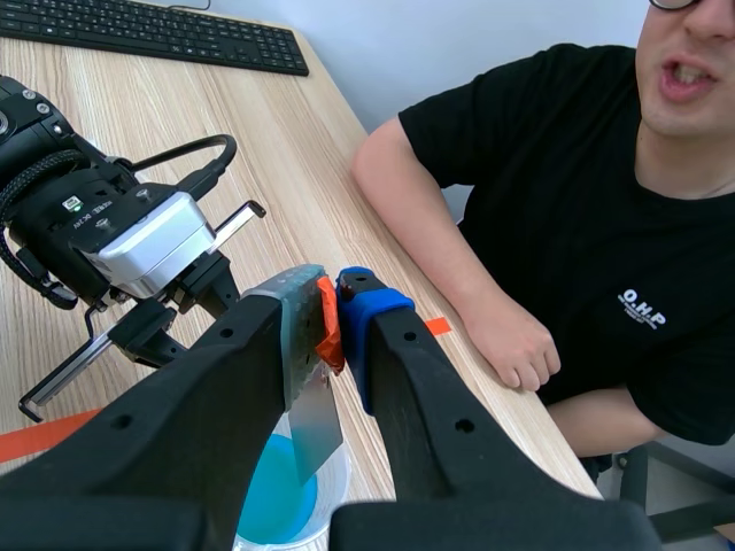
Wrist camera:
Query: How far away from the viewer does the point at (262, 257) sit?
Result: About 19.5 inches.
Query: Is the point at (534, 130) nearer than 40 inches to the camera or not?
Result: Yes
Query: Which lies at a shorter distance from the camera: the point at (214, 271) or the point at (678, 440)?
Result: Going with the point at (214, 271).
